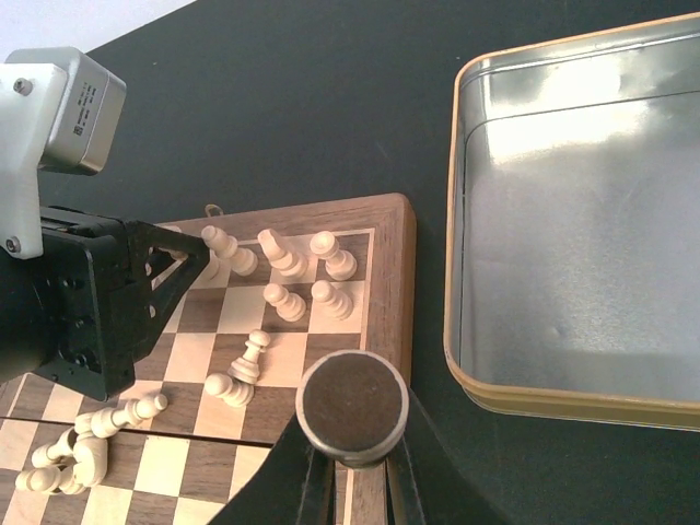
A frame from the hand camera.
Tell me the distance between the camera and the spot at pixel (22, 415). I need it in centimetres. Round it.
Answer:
about 28 cm
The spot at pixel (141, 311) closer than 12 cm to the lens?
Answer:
no
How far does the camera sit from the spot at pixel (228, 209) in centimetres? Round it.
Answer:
about 33 cm
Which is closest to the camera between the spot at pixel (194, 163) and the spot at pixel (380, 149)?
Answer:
the spot at pixel (380, 149)
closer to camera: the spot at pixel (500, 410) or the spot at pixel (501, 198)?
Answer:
the spot at pixel (500, 410)
